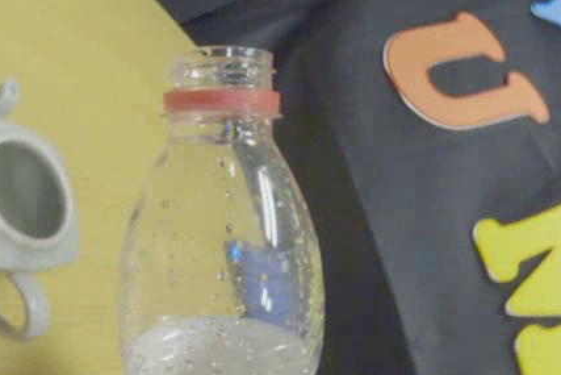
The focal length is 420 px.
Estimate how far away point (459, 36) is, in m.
0.802
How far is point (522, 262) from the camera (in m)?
0.562
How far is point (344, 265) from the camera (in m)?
0.676
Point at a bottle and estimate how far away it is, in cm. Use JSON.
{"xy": [222, 288], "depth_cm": 9.9}
